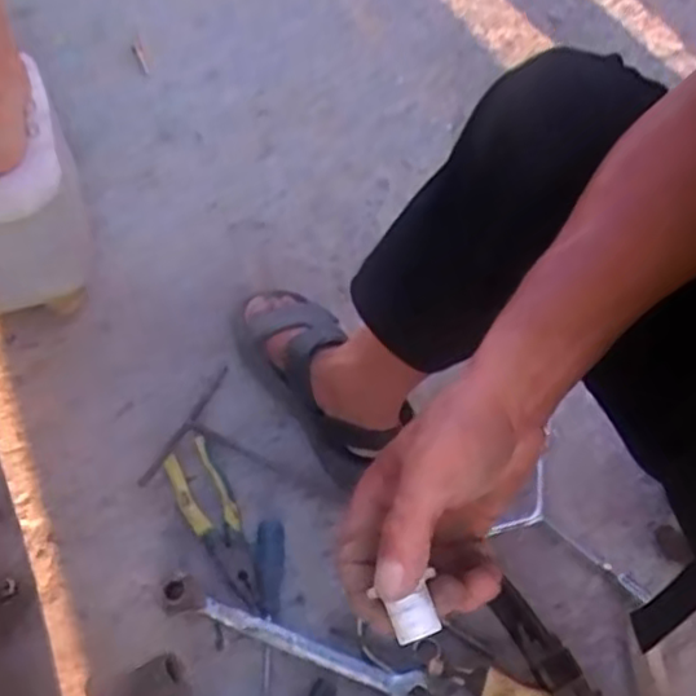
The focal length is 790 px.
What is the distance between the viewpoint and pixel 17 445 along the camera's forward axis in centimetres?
88.7

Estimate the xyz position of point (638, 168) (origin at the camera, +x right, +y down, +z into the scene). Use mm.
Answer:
(160, -99, 438)

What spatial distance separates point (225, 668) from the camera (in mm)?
767

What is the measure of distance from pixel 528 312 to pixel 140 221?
0.793 metres

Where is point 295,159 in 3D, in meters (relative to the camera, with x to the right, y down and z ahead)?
(-0.079, -0.284, 1.196)

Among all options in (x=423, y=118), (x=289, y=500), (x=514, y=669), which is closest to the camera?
(x=514, y=669)

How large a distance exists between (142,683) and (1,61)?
0.571 meters

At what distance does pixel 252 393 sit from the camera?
0.939 metres

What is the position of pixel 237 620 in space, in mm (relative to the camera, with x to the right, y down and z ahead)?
(-107, 264, 769)

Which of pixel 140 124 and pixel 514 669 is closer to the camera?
pixel 514 669

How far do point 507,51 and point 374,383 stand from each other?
851mm

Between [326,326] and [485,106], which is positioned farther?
[326,326]

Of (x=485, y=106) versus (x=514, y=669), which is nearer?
(x=485, y=106)

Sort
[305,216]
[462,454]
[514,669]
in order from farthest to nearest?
[305,216] > [514,669] > [462,454]

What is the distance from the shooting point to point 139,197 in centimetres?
113.6

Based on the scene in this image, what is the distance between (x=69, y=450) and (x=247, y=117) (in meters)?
0.622

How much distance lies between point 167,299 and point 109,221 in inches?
7.04

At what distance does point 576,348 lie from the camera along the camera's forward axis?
0.427m

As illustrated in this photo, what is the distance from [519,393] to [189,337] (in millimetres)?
644

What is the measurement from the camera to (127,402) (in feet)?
3.019

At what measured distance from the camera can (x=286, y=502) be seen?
2.819 ft

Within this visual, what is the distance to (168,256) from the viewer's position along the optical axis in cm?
104.7

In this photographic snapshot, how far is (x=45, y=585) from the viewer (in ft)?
2.641
